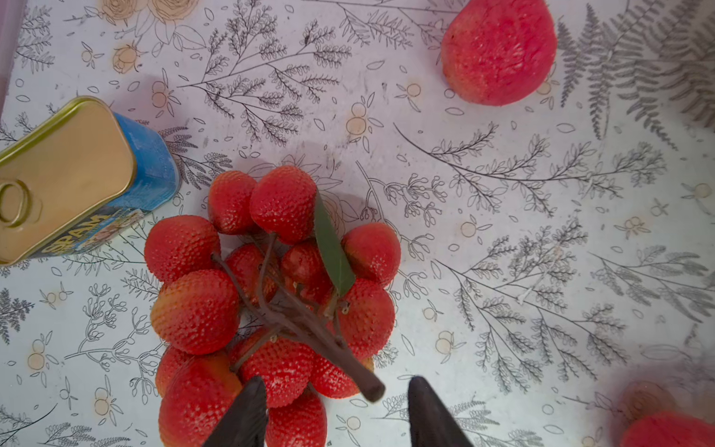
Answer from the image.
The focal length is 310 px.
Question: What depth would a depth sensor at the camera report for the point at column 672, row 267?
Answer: Around 19.3 cm.

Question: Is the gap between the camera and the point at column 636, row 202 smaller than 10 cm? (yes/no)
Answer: no

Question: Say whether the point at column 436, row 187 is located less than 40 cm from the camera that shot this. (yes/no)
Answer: yes

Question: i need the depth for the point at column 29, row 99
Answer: Its depth is about 20.6 cm.

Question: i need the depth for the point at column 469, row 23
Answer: 15.5 cm from the camera.

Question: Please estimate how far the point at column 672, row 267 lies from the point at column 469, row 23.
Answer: Close to 17.6 cm.

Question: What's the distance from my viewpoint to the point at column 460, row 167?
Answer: Looks like 19.7 cm.

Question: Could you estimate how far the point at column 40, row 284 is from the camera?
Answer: Roughly 20.3 cm from the viewpoint.

